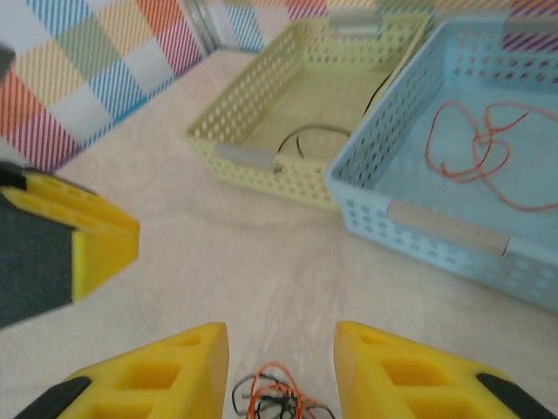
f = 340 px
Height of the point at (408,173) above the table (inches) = 0.0
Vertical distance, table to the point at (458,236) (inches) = 3.1
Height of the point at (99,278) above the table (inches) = 7.0
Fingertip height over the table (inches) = 7.9
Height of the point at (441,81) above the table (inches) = 0.6
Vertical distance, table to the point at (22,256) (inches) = 8.1
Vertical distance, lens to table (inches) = 11.5
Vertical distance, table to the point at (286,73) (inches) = 1.2
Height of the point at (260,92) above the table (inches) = 1.6
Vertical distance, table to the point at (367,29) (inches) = 2.6
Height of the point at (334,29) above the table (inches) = 2.7
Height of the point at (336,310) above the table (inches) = 0.0
